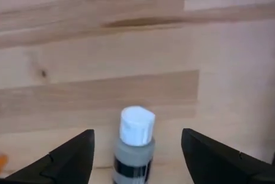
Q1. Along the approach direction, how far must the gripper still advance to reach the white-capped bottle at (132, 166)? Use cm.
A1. About 3.4 cm.

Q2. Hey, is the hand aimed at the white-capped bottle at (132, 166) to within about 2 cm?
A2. No.

